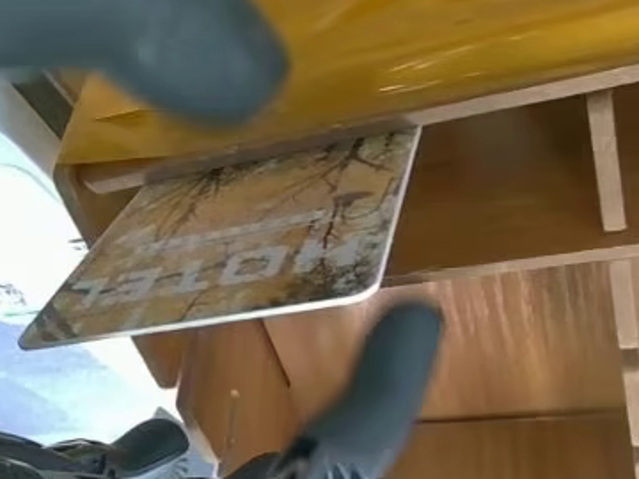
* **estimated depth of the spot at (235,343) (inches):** 8.0
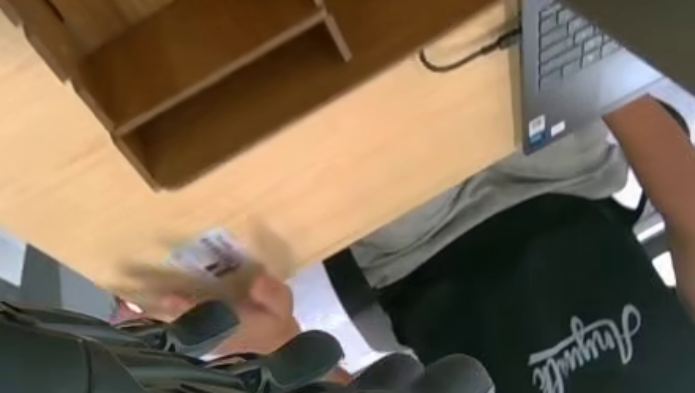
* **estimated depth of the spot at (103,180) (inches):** 18.6
